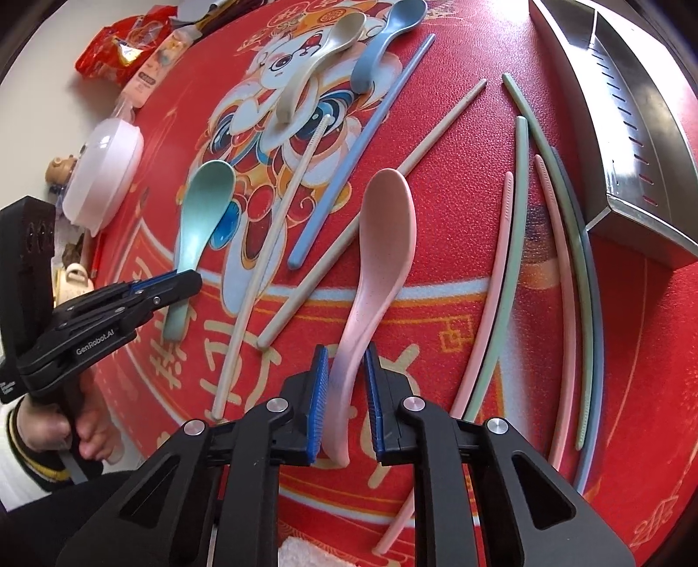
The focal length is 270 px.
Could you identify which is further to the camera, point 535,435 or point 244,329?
point 244,329

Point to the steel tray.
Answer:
[620,131]

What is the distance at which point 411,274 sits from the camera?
0.128 metres

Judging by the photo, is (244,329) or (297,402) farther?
(244,329)

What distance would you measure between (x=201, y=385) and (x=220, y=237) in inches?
4.45

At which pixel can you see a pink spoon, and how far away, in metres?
(384, 236), 0.114 metres

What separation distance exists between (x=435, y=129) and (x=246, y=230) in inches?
5.45

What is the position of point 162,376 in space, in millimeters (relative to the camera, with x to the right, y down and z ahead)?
(-167, 79, 199)

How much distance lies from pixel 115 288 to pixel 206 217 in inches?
3.90

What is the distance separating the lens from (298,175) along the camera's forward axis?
160mm

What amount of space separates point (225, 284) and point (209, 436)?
129 millimetres

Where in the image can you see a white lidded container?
(104,174)

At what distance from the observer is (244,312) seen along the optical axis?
0.160m

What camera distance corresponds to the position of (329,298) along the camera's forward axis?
5.65 inches

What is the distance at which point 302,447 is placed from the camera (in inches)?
2.53

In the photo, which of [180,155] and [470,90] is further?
[180,155]

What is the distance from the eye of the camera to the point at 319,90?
6.83 inches

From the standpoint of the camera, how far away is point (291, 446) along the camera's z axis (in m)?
0.065

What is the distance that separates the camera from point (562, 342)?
9.4 cm

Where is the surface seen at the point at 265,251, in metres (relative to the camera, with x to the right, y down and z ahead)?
(-0.049, -0.024, 0.161)
